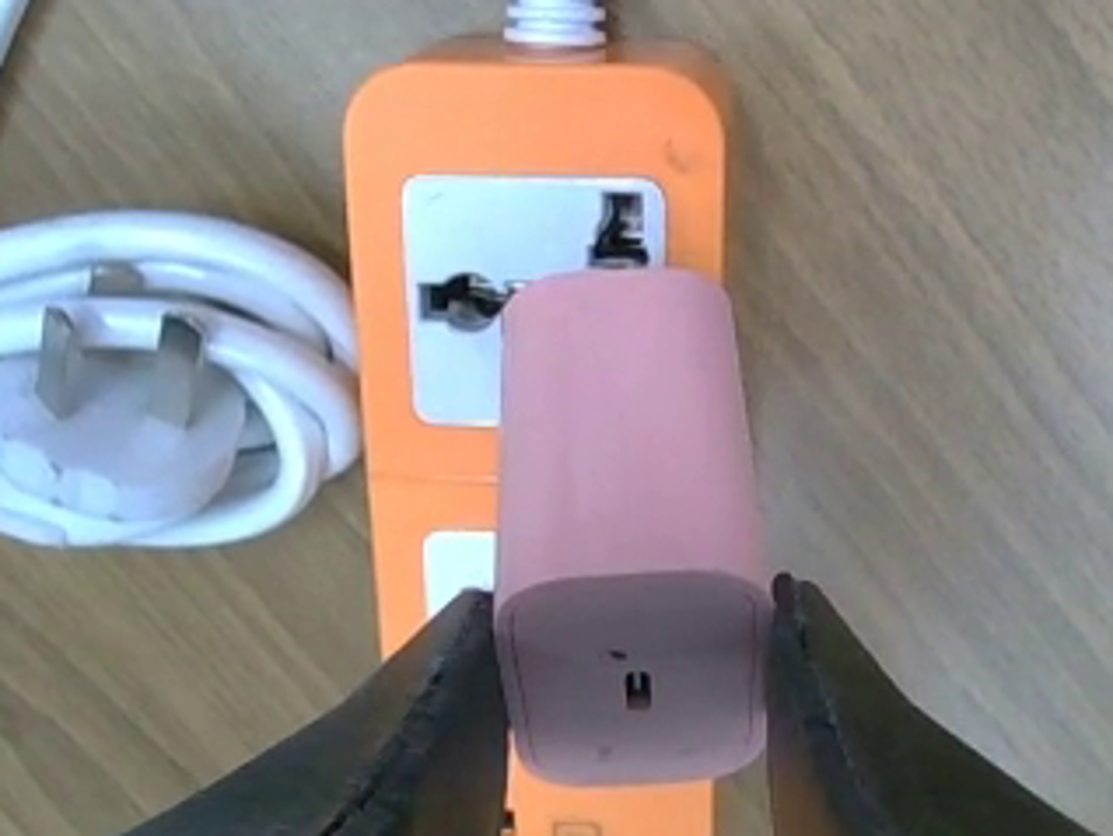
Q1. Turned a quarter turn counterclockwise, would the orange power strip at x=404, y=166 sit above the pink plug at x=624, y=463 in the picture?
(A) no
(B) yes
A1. A

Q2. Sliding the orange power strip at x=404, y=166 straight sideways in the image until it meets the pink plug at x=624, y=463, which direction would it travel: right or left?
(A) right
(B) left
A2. A

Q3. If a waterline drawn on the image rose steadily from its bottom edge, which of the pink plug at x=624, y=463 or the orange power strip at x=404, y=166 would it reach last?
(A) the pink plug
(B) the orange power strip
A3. B

